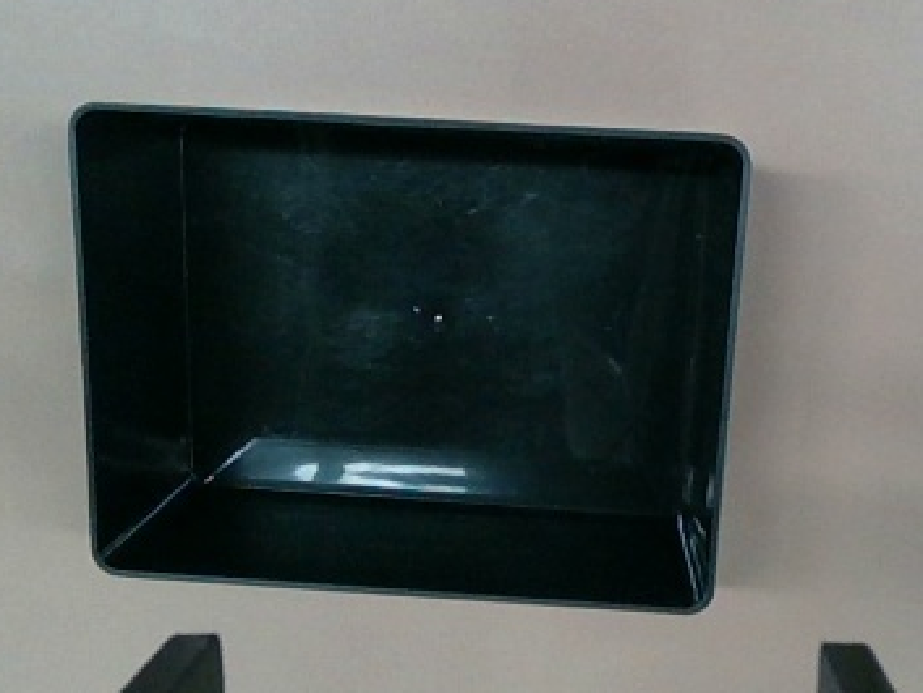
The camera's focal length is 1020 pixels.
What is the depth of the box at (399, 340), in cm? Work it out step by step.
Real span ~ 24.8 cm
Opposite edges: (386, 590), (411, 120)
Span in pixels = sqrt((411 - 386)**2 + (590 - 120)**2) = 471 px
Distance from the camera = focal length * real span / span in pixels = 1020 * 24.8 / 471 = 53.7 cm
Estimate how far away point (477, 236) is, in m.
0.58
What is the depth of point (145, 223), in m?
0.54
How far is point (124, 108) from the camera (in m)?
0.47
